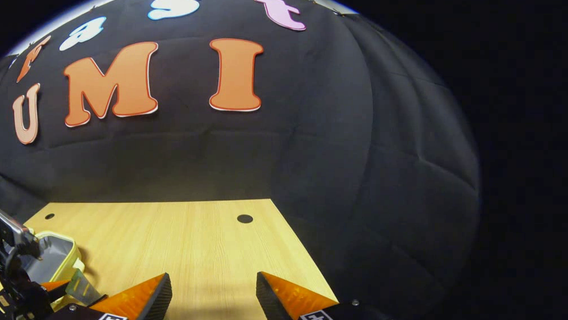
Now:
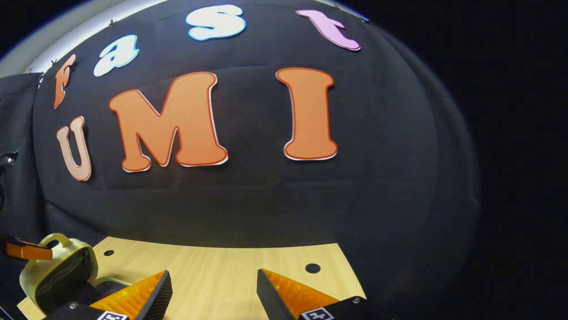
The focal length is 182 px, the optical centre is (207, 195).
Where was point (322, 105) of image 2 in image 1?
[248, 67]
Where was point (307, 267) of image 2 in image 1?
[239, 217]
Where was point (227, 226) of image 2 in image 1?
[157, 177]
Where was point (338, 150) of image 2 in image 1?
[262, 104]
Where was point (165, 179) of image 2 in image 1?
[101, 131]
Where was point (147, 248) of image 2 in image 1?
[84, 209]
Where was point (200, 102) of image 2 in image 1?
[139, 64]
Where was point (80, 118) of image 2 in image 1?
[37, 85]
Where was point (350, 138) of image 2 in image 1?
[276, 96]
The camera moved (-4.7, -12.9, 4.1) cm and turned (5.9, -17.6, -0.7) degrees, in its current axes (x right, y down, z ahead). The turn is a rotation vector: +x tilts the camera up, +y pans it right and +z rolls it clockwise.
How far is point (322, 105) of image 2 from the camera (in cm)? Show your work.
Match in image 1: (248, 67)
Lens distortion: too large to triangulate
Depth by eye ≈ 36.1 cm
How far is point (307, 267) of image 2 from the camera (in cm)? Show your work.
Match in image 1: (239, 217)
Lens distortion: too large to triangulate
Depth by eye ≈ 49.5 cm
